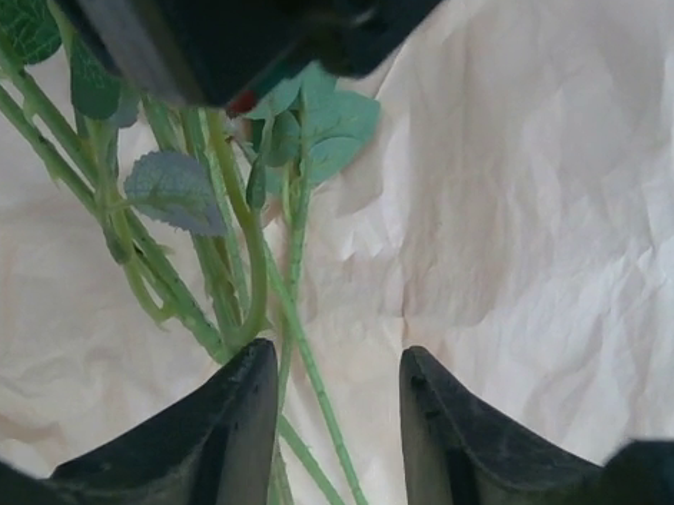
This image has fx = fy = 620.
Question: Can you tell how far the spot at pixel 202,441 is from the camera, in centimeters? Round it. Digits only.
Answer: 8

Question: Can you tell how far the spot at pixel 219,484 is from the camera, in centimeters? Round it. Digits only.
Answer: 8

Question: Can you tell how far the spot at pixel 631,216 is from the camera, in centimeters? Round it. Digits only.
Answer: 27

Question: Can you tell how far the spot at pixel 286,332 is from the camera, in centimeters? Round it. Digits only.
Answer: 30

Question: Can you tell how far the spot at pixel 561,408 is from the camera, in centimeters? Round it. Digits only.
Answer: 28

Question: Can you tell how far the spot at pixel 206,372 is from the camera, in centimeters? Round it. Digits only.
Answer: 29

